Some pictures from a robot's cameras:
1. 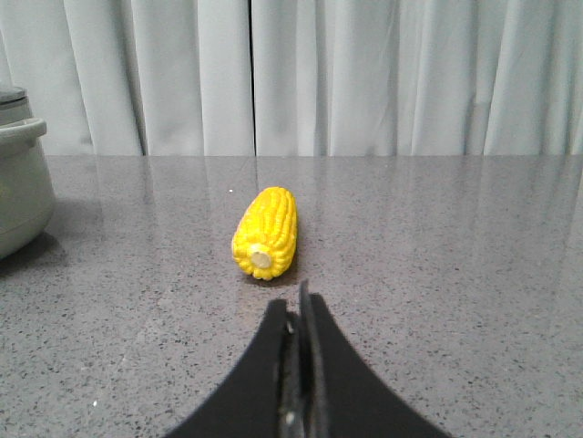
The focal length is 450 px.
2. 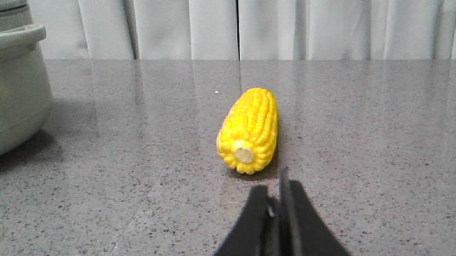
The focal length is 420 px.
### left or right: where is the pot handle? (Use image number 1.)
left

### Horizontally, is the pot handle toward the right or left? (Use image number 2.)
left

